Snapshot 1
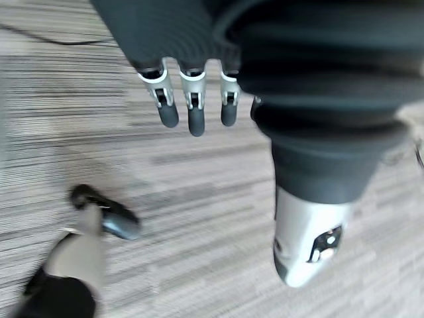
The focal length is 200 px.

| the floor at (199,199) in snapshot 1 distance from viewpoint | 66.0 cm |
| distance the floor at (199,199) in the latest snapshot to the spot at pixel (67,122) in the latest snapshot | 41.3 cm |
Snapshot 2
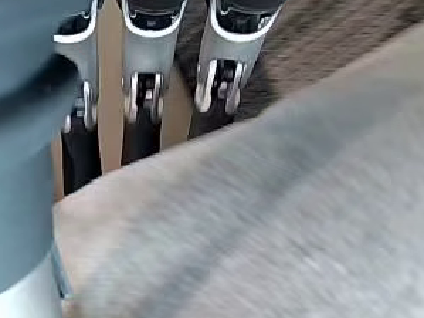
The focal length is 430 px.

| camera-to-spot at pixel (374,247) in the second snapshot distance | 9.4 cm |
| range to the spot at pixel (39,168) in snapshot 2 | 6.0 cm |
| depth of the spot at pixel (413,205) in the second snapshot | 9.9 cm |
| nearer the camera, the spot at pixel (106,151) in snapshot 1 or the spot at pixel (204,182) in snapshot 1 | the spot at pixel (106,151) in snapshot 1 |
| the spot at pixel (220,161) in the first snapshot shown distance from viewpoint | 68.1 cm |
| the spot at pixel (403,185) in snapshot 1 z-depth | 117.4 cm |
